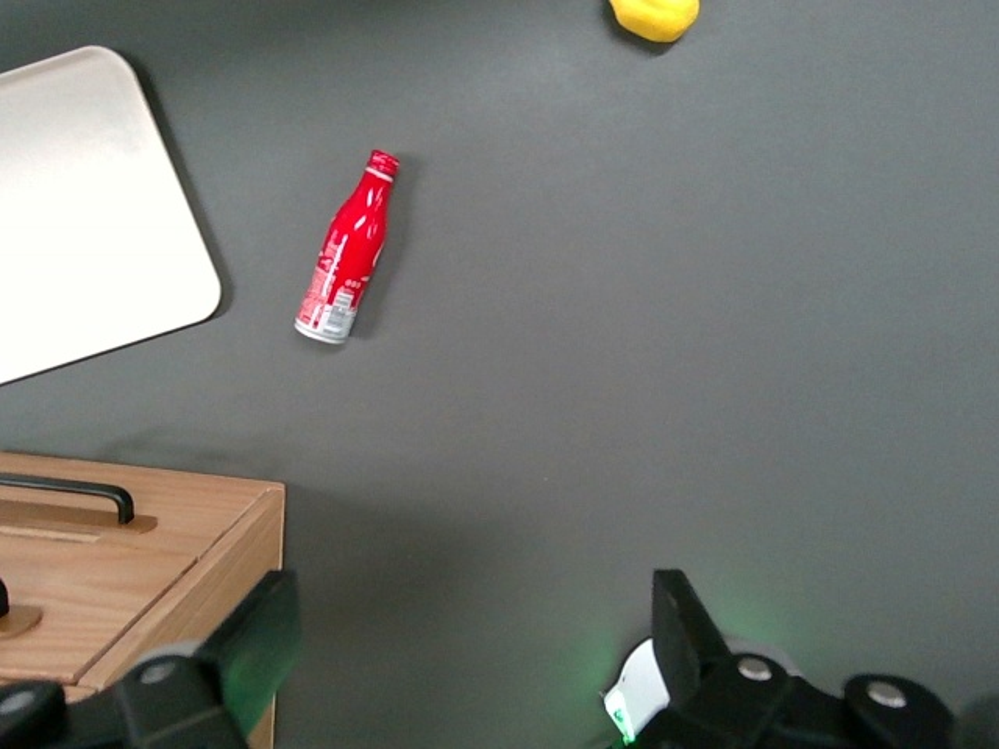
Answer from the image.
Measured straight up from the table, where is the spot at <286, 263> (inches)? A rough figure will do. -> Measured up from the table, the spot at <286, 263> is at 0 inches.
